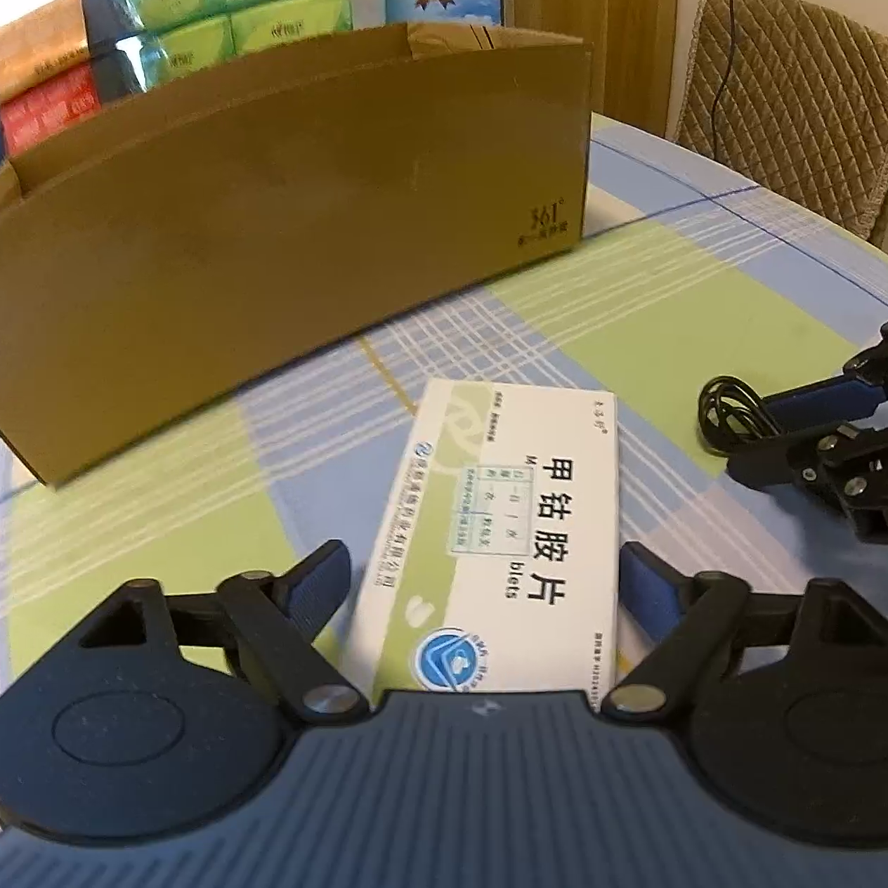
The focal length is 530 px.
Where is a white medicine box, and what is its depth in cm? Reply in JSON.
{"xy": [495, 537], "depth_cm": 14.3}
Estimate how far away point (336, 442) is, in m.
0.212
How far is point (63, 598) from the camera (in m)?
0.157
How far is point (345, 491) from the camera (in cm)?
19.5
